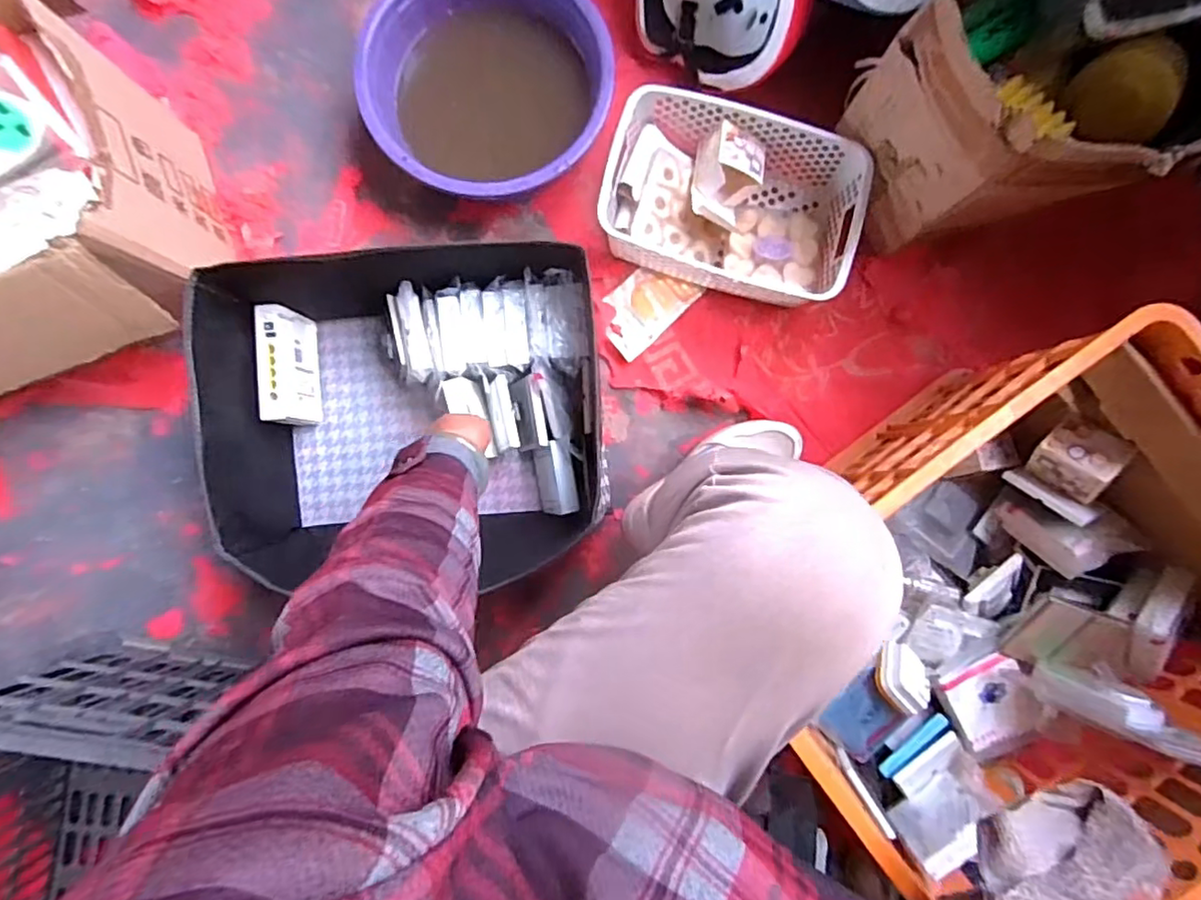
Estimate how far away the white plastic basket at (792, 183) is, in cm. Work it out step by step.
Edges: (607, 163), (861, 235)
Real size: about 32.3 cm
Size in the image = sqrt((861 - 607)^2 + (235 - 163)^2) = 264 px
Focal length: about 600 px
Depth = focal length * real size / size in the image = 600 * 32.3 / 264 = 73.4 cm
